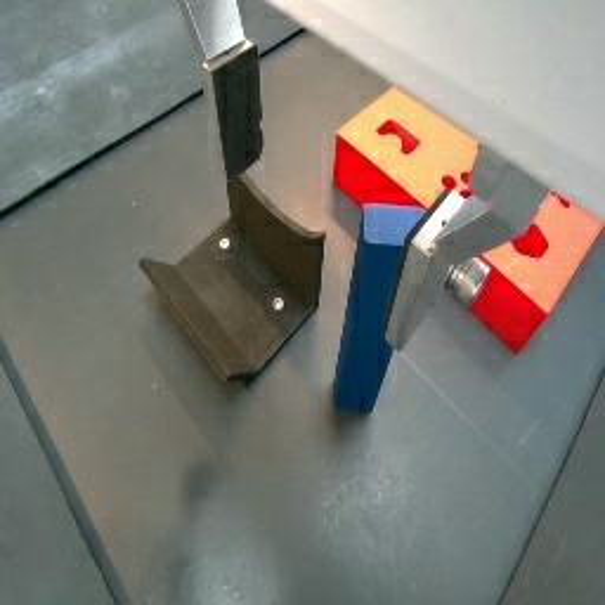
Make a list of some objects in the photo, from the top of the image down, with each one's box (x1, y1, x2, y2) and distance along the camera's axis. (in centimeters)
red and orange block: [333, 87, 603, 352], 36.6 cm
black metal bracket: [139, 177, 324, 380], 34.6 cm
blue rectangular block: [333, 203, 423, 414], 24.5 cm

